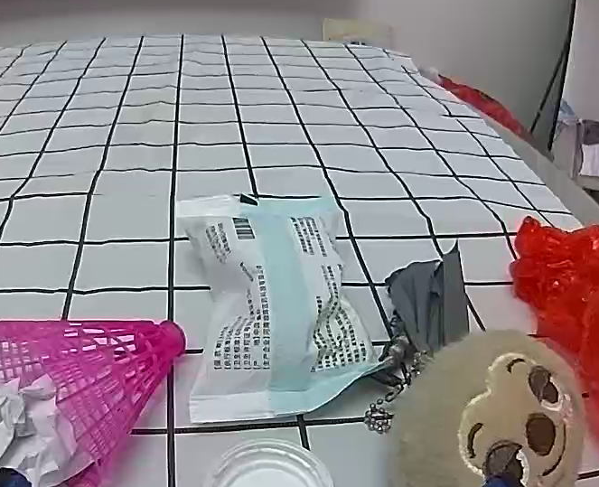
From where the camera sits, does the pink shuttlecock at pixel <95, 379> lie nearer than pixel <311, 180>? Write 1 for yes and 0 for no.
1
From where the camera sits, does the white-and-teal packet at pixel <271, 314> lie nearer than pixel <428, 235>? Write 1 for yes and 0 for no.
1
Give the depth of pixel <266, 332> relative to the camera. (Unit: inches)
Looks like 7.5 in.
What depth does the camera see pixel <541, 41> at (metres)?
1.412 m, roughly.
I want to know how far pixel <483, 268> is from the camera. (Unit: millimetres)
Pixel <483, 268> sits about 283 mm away.
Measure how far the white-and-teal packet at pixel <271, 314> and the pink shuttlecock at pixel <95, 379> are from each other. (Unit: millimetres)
Best guess: 65 mm.
